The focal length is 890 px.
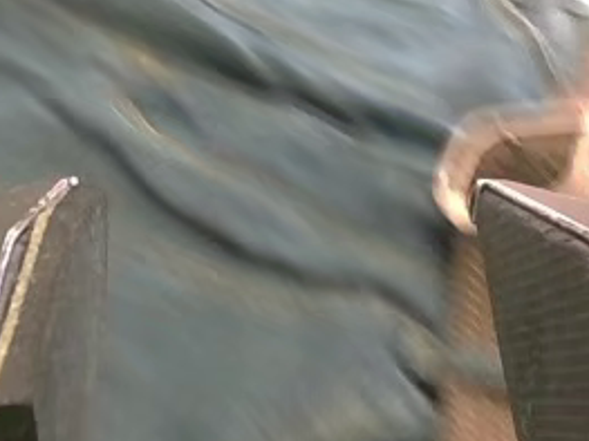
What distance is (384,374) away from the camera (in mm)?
226

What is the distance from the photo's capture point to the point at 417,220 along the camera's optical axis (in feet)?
0.904

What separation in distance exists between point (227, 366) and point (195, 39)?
153 millimetres

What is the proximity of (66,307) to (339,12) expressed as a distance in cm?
33.9

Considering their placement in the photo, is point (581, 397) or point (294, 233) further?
point (294, 233)

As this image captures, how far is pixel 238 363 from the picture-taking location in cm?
22.0

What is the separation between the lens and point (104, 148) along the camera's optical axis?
27.2 cm

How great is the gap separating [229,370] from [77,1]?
17.7cm

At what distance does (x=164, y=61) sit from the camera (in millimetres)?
314

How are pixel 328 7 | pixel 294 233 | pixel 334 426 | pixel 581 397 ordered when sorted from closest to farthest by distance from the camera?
1. pixel 581 397
2. pixel 334 426
3. pixel 294 233
4. pixel 328 7

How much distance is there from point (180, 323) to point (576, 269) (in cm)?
15.9

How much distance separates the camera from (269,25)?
360 millimetres

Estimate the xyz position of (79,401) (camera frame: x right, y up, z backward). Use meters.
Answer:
(-0.019, -0.016, -0.076)

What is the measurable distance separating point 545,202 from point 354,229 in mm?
180

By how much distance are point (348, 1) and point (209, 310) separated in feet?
0.716

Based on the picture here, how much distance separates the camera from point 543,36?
0.408m

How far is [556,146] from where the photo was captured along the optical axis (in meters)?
0.283

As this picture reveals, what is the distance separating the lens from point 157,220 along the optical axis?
25.6 centimetres

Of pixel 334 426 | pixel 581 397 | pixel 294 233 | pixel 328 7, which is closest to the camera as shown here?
pixel 581 397

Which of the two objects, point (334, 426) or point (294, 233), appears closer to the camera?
point (334, 426)

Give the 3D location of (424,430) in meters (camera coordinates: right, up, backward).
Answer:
(0.031, -0.050, -0.214)

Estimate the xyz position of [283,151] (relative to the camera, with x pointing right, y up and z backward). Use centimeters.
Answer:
(-0.4, 2.4, -29.3)

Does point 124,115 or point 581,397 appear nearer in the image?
point 581,397
